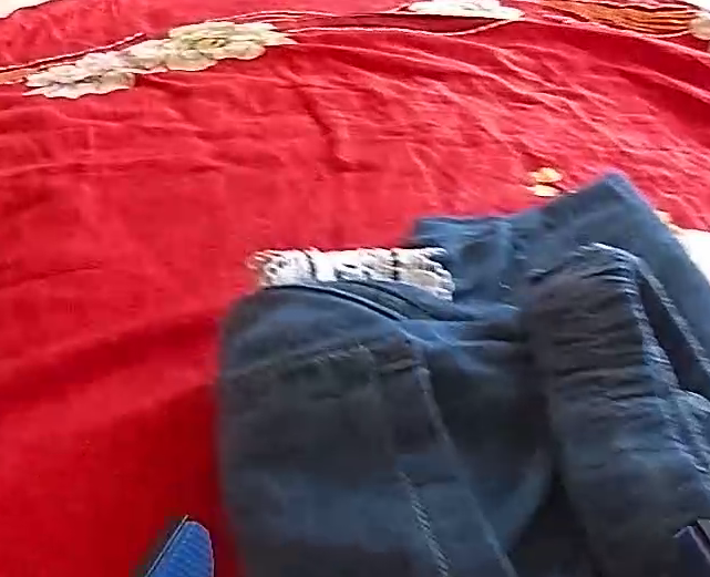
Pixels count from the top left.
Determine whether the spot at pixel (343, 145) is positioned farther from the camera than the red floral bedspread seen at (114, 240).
yep
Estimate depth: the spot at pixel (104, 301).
Its depth is about 0.275 meters.
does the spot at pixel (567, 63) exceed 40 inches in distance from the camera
nope
